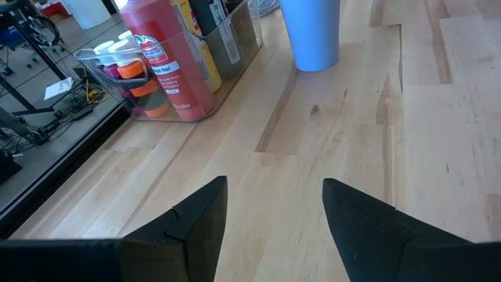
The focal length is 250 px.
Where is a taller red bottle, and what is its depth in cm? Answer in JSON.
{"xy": [149, 16], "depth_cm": 23.2}
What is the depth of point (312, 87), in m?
0.308
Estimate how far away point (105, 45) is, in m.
0.306
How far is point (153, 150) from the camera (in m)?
0.306
